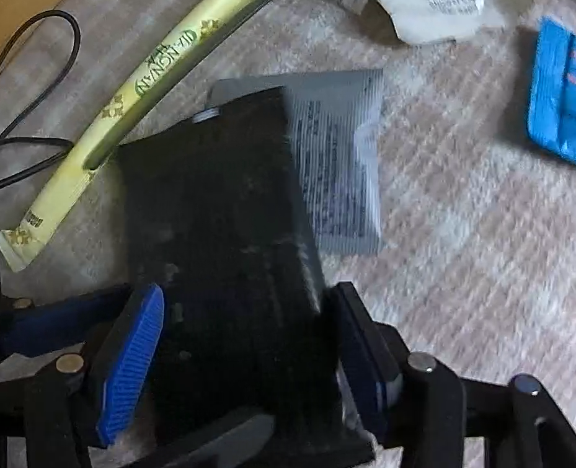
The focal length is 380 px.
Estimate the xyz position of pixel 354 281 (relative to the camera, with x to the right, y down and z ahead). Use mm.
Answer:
(23, 16, 128)

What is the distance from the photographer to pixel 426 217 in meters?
0.13

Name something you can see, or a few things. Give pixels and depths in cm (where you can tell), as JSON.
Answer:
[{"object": "grey packet", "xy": [336, 162], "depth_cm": 12.9}, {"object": "checked cloth", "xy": [491, 335], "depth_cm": 11.3}, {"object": "black cable", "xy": [8, 124]}, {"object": "long yellow sleeve", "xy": [175, 56], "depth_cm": 15.8}, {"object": "black pouch", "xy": [231, 248], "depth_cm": 12.4}]

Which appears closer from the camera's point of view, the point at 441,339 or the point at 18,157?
the point at 441,339

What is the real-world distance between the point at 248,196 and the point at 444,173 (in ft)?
0.23

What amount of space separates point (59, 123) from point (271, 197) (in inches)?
5.54

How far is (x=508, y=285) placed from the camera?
0.12 m

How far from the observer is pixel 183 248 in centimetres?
12.9

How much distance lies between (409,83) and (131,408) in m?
0.14

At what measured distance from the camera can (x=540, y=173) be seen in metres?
0.12

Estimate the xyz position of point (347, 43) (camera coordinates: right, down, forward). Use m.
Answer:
(0.027, -0.080, 0.147)

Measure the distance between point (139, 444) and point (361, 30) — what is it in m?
0.20

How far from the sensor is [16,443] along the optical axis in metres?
0.14

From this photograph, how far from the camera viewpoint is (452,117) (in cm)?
13.1

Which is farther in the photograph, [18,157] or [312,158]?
[18,157]

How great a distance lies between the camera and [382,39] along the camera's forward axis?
5.67 inches

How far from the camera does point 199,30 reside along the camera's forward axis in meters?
0.16

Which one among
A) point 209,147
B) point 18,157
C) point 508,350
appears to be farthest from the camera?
point 18,157
